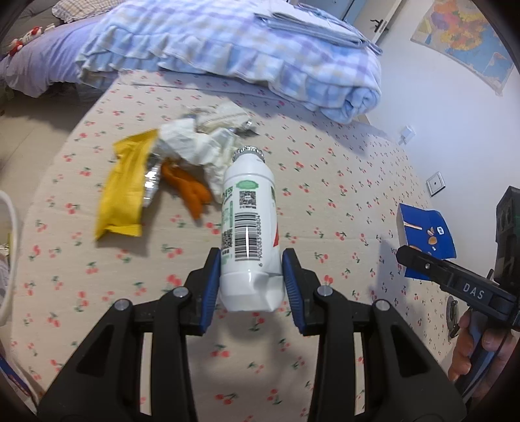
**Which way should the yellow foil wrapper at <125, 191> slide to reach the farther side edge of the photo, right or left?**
right

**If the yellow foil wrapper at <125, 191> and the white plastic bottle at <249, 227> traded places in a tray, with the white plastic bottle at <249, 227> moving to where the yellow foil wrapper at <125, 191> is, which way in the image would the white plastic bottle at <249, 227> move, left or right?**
left

